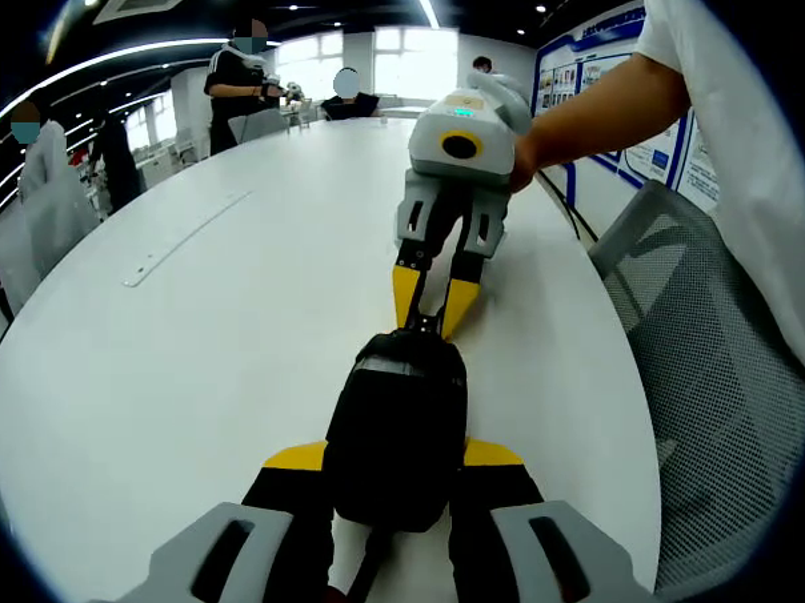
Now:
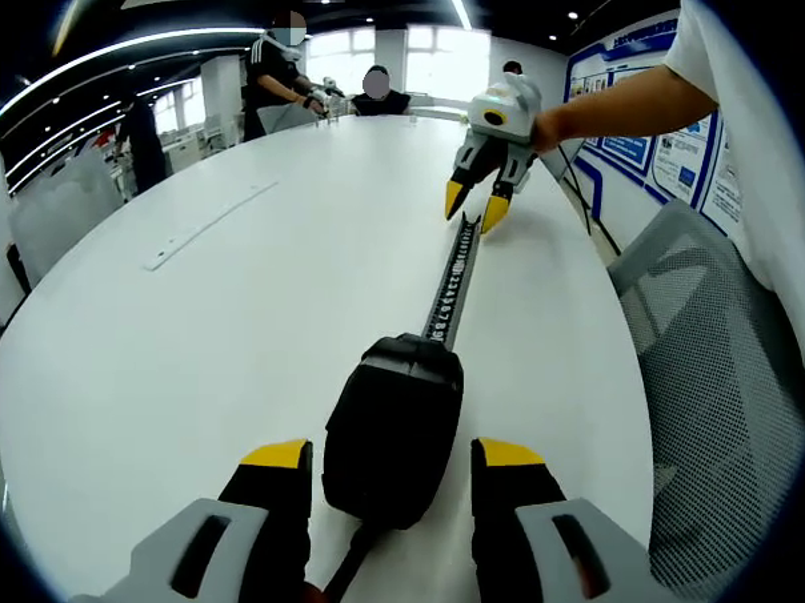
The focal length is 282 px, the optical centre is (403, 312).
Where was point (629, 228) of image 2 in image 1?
[605, 213]
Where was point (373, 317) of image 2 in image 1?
[361, 318]
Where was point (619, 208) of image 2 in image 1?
[593, 195]
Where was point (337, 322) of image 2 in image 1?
[326, 326]
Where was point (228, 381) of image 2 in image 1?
[221, 394]
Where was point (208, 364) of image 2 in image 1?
[198, 378]
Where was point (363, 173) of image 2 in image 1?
[338, 177]
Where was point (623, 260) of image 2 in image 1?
[601, 245]
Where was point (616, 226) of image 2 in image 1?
[592, 213]
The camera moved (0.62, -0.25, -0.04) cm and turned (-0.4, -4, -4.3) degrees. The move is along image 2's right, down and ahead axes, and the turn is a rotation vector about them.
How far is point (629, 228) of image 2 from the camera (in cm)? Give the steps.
Same point in image 1: (605, 213)
Lens distortion: too large to triangulate
Depth ≈ 178.1 cm
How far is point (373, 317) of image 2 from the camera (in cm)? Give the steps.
Same point in image 1: (361, 318)
Lens distortion: small
With the camera's turn undone = (361, 318) rotated by (0.4, 4, 4.3) degrees = (381, 314)
Parallax in x = 381 - 373 = 8 px, too small to triangulate
Depth ≈ 23.7 cm
